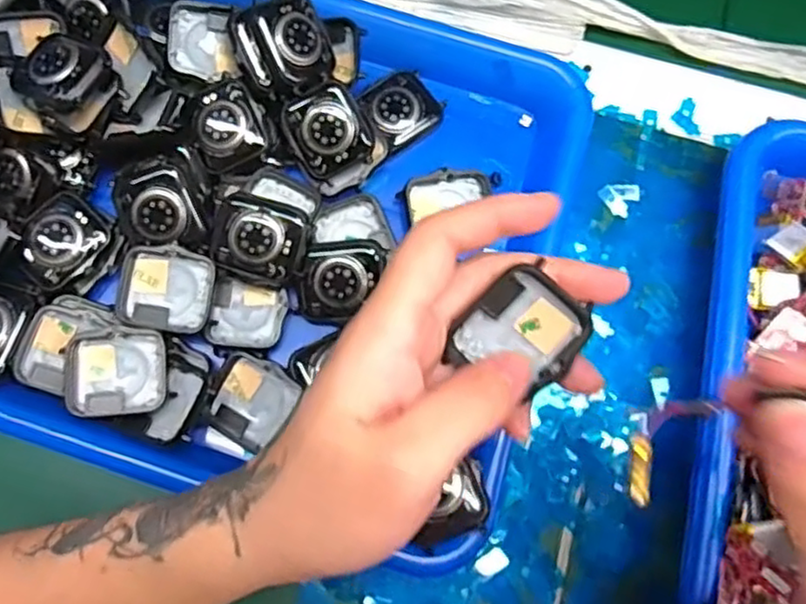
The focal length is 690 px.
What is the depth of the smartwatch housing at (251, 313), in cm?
32.8
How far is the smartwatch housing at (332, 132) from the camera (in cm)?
33.7
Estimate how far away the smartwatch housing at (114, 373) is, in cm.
30.5
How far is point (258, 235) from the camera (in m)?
0.31
